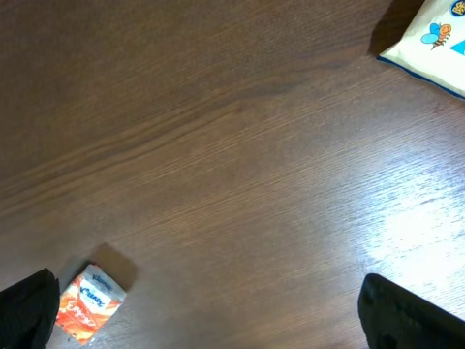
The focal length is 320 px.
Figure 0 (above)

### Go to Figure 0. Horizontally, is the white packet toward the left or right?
right

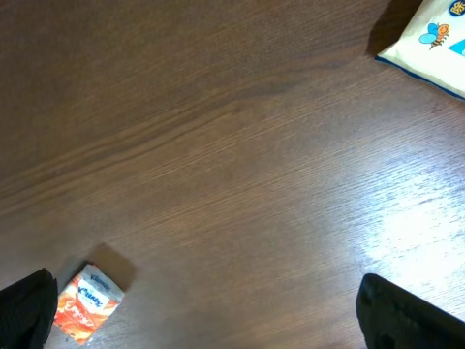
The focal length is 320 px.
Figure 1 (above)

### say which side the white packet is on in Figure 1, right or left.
right

